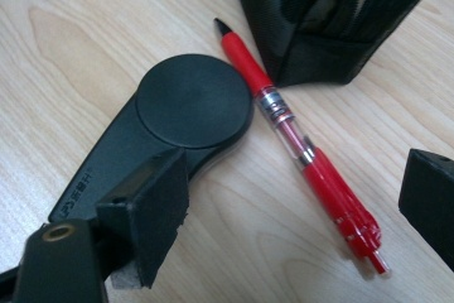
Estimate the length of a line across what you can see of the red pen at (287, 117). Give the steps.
Physical span ≈ 14.0 cm
Edges: (226, 24), (386, 270)
Apparent span = √((386 - 226)² + (270 - 24)²) = 293 px
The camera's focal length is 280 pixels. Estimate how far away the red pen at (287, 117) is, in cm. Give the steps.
Distance = focal length · physical span / apparent span = 280 · 14.0 / 293 = 13.4 cm
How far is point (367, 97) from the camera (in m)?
0.157
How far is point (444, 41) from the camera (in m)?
0.199
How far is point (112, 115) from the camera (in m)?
0.121
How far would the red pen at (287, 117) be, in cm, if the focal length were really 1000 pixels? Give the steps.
Distance = focal length · physical span / apparent span = 1000 · 14.0 / 293 = 47.8 cm
